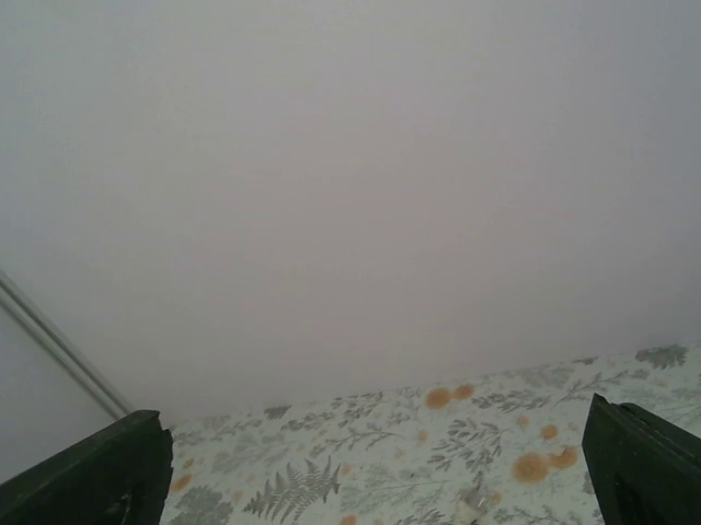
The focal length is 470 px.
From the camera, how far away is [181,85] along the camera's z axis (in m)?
0.541

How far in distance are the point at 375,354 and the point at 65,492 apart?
25.96 inches

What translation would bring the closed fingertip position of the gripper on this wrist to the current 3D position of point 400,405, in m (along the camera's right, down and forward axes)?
(0.069, 0.183, 0.617)

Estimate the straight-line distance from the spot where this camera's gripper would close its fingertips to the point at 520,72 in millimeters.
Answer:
438

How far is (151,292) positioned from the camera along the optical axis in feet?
2.479

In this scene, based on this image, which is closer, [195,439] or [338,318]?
[338,318]

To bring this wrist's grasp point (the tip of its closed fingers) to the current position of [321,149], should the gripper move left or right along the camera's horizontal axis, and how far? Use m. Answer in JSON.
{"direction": "left", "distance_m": 0.040}

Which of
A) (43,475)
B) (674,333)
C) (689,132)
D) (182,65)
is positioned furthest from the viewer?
(674,333)

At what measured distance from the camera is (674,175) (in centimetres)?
45.9

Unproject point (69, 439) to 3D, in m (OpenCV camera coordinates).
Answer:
(-0.507, 0.321, 0.872)

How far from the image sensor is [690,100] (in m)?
0.417

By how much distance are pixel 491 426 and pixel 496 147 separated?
1.168 ft

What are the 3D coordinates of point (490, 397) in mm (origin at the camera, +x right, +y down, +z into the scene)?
(195, 188, 641)

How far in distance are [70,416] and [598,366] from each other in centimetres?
89.9

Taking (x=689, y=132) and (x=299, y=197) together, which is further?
(x=299, y=197)

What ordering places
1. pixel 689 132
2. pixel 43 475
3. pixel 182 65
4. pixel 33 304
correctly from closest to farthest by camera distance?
pixel 43 475
pixel 689 132
pixel 182 65
pixel 33 304

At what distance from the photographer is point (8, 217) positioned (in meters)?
0.739

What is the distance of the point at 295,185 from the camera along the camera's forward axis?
57.8cm

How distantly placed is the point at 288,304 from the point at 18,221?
1.422 feet

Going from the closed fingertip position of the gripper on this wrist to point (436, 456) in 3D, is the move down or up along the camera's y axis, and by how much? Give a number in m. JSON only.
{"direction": "down", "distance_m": 0.218}

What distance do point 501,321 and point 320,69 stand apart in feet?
1.266

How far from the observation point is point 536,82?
17.45 inches

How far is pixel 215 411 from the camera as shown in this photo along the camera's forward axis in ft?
2.983

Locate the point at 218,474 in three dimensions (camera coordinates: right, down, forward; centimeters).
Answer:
(-21.3, 34.5, 77.1)

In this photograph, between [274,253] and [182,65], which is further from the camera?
[274,253]

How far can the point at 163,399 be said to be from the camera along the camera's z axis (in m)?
0.927

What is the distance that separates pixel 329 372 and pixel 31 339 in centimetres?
54.2
